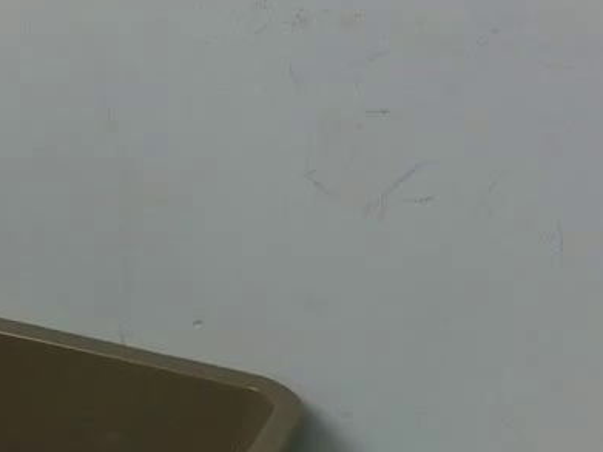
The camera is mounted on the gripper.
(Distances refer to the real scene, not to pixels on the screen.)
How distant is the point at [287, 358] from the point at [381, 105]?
14.2 cm
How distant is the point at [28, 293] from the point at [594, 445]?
29.4 cm
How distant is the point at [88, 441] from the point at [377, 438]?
14.6 cm
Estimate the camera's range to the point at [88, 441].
70.5 cm
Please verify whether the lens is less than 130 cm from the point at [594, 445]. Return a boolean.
true
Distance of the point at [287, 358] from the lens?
68.7 cm
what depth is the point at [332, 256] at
65.9 cm
